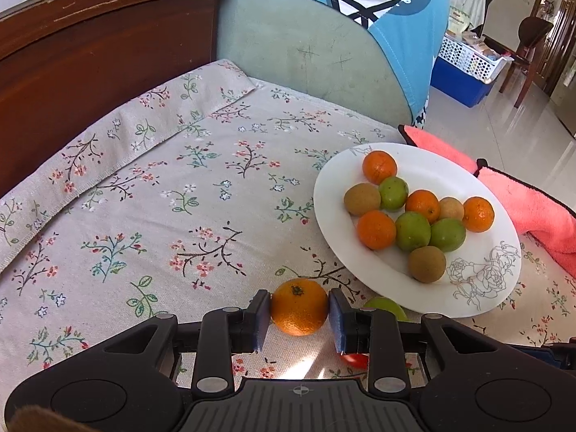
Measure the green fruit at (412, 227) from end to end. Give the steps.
Real size: about 3.0 cm
Opposite edges: (412, 211), (413, 250)
Size in the image = sqrt((413 - 412)^2 + (250 - 211)^2) = 39 px
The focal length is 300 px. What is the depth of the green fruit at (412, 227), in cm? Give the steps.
Depth = focal length * real size / size in the image = 300 * 3.0 / 39 = 23.1 cm
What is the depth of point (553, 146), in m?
1.558
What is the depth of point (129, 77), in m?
0.264
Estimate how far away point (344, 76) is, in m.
0.381
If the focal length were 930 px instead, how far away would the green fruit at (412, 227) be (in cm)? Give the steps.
Depth = focal length * real size / size in the image = 930 * 3.0 / 39 = 71.5 cm
